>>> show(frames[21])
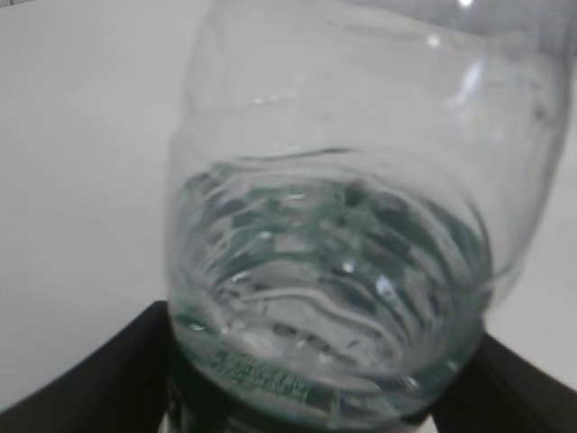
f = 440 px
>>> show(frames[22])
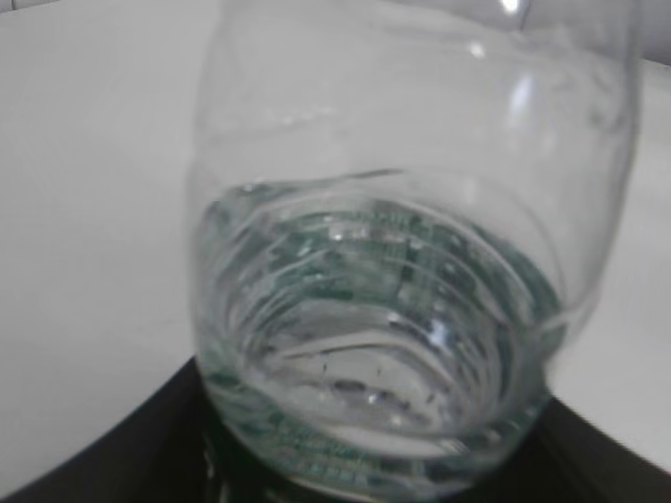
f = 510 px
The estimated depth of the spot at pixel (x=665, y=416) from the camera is 188 millimetres.
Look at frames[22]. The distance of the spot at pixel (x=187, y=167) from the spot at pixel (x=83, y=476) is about 207 millimetres.
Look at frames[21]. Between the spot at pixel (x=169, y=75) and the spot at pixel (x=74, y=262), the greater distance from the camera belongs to the spot at pixel (x=169, y=75).
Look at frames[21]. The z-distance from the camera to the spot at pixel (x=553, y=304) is 211 millimetres.
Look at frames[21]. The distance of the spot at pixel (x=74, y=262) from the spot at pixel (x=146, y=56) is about 211 millimetres.
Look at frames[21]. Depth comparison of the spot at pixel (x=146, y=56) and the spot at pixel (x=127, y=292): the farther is the spot at pixel (x=146, y=56).
